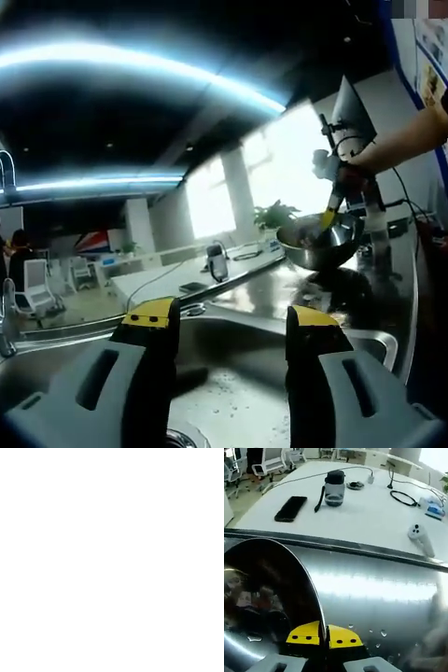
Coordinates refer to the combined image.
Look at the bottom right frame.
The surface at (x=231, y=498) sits 2.070 m from the camera.
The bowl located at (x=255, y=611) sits 0.152 m from the camera.
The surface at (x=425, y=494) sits 0.753 m from the camera.
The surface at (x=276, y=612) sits 0.154 m from the camera.
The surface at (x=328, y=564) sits 0.256 m from the camera.
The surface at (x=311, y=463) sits 0.953 m from the camera.
